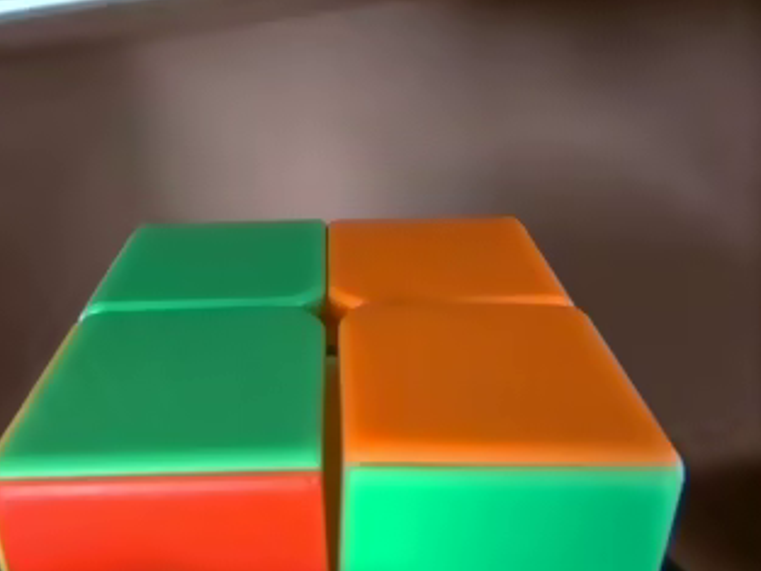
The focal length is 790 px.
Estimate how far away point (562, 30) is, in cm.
19.0
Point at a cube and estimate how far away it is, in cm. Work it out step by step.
Location: (511, 458)
Edges: (344, 489), (679, 489)
Size in the image = 679 − 344 = 335 px
Physical size ≈ 2.4 cm
Distance = focal length × physical size ÷ size in the image = 790 × 2.4 ÷ 335 = 5.7 cm
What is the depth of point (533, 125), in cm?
19.3
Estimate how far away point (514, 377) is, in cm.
6.6
